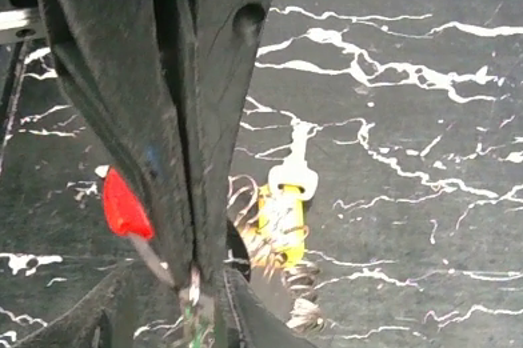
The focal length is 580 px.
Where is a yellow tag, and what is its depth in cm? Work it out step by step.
Pixel: (280, 207)
Edge pixels: (259, 227), (304, 227)
Size in pixels = 304 - 259 = 45 px
True size ≈ 2.3 cm
Depth = focal length * true size / size in pixels = 580 * 2.3 / 45 = 29.6 cm
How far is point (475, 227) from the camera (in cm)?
29.0
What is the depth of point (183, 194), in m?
0.151
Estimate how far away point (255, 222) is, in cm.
29.8
